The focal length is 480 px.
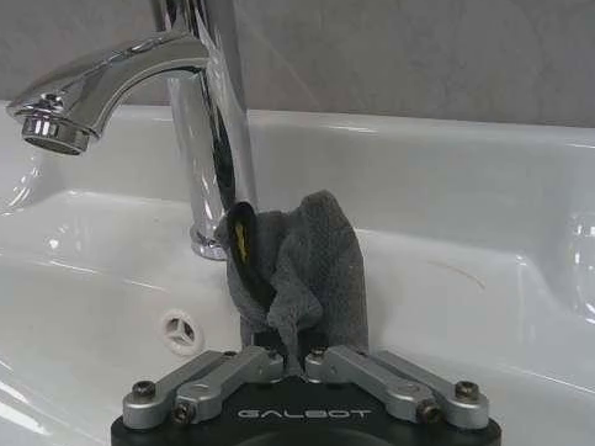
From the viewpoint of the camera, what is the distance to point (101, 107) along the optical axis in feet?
0.556

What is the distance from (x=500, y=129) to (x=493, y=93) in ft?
0.073

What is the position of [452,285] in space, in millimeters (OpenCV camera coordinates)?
(82, 33, 263)

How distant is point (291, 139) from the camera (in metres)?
0.306

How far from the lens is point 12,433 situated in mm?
296

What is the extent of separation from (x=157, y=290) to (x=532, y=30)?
243 millimetres

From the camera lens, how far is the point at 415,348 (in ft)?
0.734

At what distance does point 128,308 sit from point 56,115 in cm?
15.1

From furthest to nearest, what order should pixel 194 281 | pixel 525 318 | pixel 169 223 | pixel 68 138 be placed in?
pixel 169 223
pixel 194 281
pixel 525 318
pixel 68 138

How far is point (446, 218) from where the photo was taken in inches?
11.11

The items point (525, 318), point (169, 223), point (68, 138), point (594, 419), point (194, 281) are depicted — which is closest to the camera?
point (68, 138)

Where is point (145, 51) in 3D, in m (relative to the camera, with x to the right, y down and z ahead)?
(-0.064, -0.073, 0.200)

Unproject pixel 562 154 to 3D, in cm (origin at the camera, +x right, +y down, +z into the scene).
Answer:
(13.5, -3.5, 25.4)

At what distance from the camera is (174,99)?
243mm

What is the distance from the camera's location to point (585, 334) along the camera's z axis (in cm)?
22.6

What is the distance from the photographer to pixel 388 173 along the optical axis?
288mm

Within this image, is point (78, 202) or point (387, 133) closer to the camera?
point (387, 133)

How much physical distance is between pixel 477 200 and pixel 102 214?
0.837ft

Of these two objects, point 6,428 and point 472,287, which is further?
point 6,428

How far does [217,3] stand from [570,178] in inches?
7.71

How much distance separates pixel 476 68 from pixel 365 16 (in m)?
0.068

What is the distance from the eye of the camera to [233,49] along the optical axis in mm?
240

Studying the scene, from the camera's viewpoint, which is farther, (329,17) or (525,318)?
(329,17)
